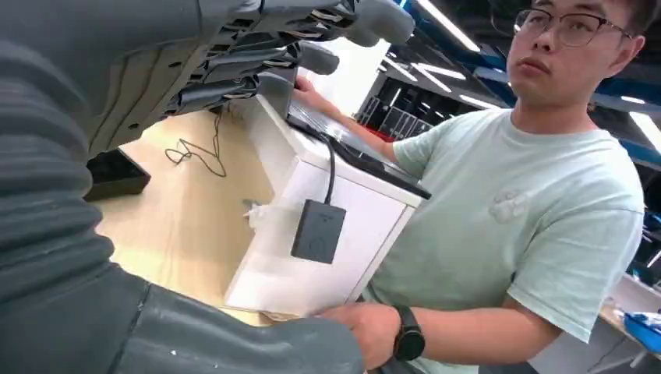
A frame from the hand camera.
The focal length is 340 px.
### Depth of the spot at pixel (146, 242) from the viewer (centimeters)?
Somewhere near 48 centimeters.

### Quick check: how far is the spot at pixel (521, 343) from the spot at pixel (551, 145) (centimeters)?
Estimated: 33 centimeters.

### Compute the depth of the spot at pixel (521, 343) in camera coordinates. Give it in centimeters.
It's roughly 51 centimeters from the lens.

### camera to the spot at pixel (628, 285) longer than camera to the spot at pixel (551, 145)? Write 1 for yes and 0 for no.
1

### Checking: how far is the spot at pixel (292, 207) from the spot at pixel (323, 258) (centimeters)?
Just about 7 centimeters.

